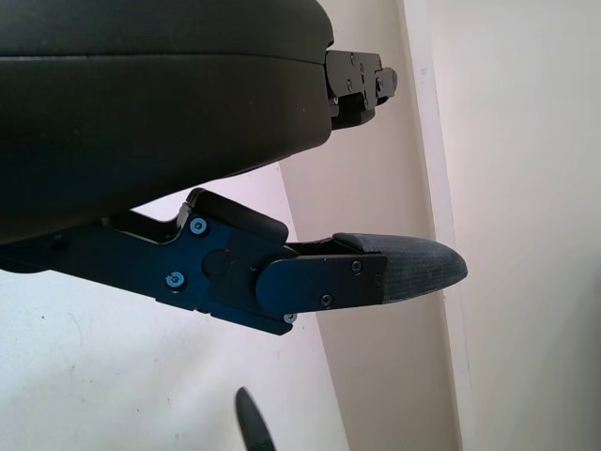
How far into the scene is pixel (108, 427), counting from the camera in millimetres? Roughly is fine. Don't use digits. Answer: two hundred forty-seven millimetres
